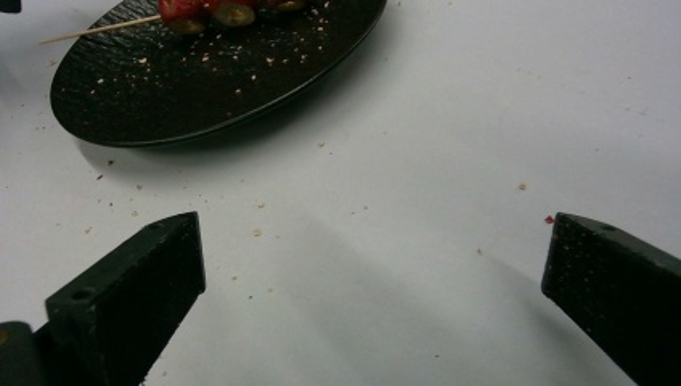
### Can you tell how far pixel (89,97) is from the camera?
0.198 meters

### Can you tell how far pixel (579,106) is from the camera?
0.143 meters

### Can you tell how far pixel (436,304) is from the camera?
0.111 meters

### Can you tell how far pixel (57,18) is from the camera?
0.333 meters

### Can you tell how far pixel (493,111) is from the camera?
0.152 meters

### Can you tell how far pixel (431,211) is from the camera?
0.130 meters

